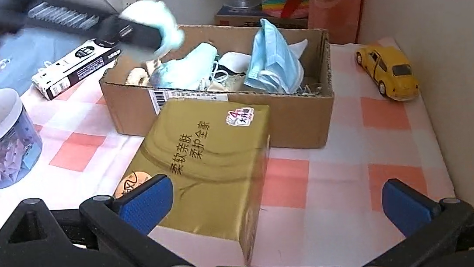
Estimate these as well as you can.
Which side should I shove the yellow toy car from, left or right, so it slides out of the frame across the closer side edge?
left

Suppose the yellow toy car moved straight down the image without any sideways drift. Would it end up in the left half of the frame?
no

